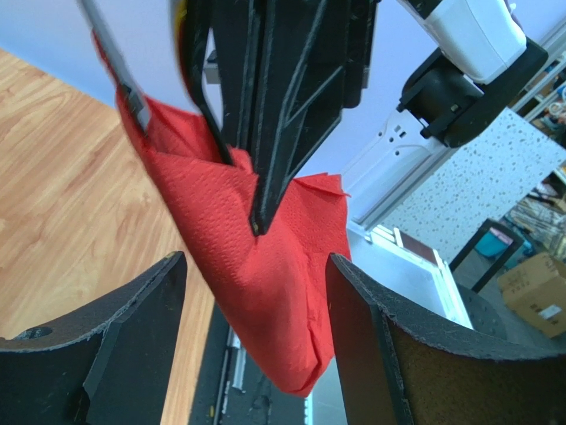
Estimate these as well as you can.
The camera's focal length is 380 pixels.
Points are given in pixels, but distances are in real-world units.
How much distance lies between pixel 425,203 and pixel 96,236, point to point? Roughly is fine. -> 2.3 m
From this vantage point, how far off is pixel 425,203? Roughly is fine. -> 2.5 m
From the camera, how far is pixel 70,238? Roughly is fine. -> 0.5 m
Okay, the napkin near 264,257 versus pixel 518,271: which one's closer to the camera? -> the napkin near 264,257
In three-dimensional space, how far apart are pixel 247,300 and pixel 70,238? Roughly is fine. -> 0.4 m
Quick one: depth of pixel 96,236? Roughly is fine. -> 0.5 m
Estimate the distance from the camera to pixel 497,177. Roughly is fine. -> 2.4 m
